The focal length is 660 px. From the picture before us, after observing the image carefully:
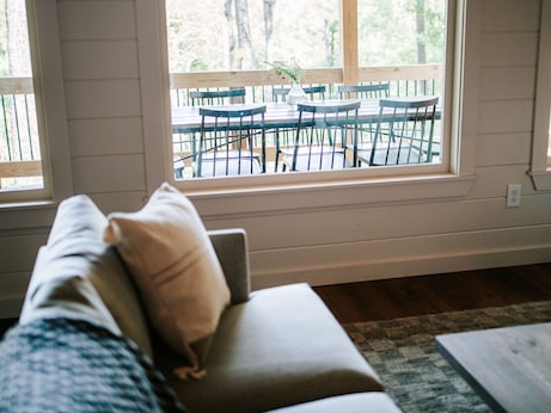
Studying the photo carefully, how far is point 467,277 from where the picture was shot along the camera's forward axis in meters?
3.63

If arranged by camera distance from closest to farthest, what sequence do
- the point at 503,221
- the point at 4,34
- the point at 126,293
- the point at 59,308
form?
the point at 59,308
the point at 126,293
the point at 4,34
the point at 503,221

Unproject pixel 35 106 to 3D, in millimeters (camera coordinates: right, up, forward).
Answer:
(-1126, 469, 3154)

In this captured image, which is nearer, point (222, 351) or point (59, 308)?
point (59, 308)

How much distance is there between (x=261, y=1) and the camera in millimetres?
3314

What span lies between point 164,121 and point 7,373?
2.22 meters

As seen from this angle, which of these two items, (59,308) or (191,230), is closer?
(59,308)

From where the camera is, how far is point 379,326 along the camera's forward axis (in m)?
3.05

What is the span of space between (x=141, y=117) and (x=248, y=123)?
55cm

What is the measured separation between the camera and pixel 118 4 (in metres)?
3.06

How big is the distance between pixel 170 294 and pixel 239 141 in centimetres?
175

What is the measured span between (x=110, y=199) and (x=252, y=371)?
1.69 metres

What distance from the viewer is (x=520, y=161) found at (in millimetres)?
3647

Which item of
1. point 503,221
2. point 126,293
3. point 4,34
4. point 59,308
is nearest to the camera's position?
point 59,308

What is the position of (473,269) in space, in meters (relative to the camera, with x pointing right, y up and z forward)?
(1.13, -0.36, 3.73)

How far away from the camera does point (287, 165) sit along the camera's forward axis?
11.5 feet

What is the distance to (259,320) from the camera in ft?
6.86

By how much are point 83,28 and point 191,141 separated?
0.74 metres

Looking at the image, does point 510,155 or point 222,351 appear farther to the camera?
point 510,155

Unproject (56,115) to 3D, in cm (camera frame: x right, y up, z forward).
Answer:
(-101, 42, 310)

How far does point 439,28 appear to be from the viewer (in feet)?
11.5

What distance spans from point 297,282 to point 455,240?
36.9 inches

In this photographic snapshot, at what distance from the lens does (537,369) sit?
1.88 metres
